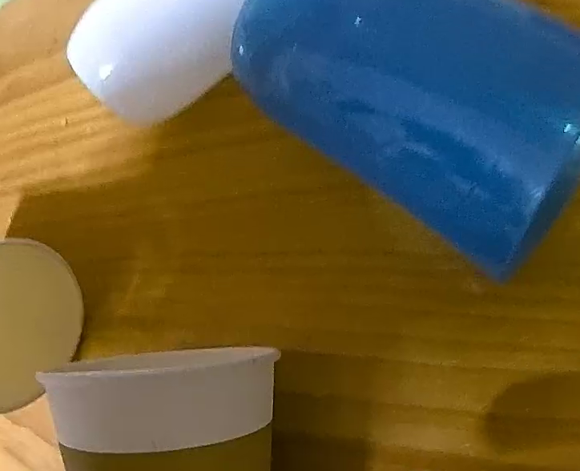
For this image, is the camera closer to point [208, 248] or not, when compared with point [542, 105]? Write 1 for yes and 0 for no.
0
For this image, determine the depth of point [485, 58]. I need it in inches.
3.9 in
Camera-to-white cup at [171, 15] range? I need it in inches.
6.1 in
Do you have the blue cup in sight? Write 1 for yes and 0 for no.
1
